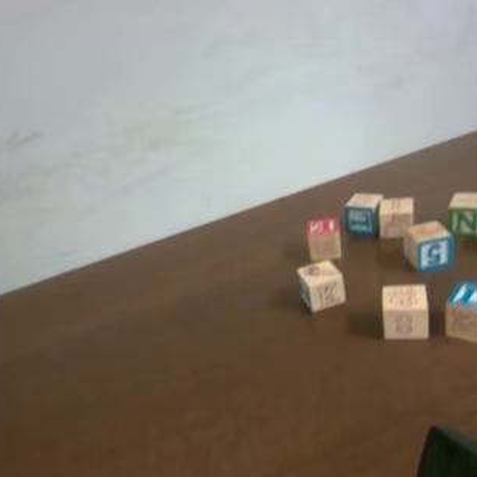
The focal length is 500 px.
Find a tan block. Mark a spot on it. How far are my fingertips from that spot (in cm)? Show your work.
Where the fingertips would meet: pixel (173, 456), depth: about 9.5 cm
Tan block: pixel (403, 298), depth: about 37.7 cm
Ahead = object depth - fingertip depth = 37.7 - 9.5 = 28.2 cm
Right of the fingertips: about 17.1 cm
Down from the fingertips: about -1.9 cm
Total distance = sqrt(ahead^2 + right^2 + down^2) = sqrt(28.2^2 + 17.1^2 + (-1.9)^2) = 33.0 cm
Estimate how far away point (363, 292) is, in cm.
44.5
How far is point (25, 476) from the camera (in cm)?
36.8
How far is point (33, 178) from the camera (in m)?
0.573
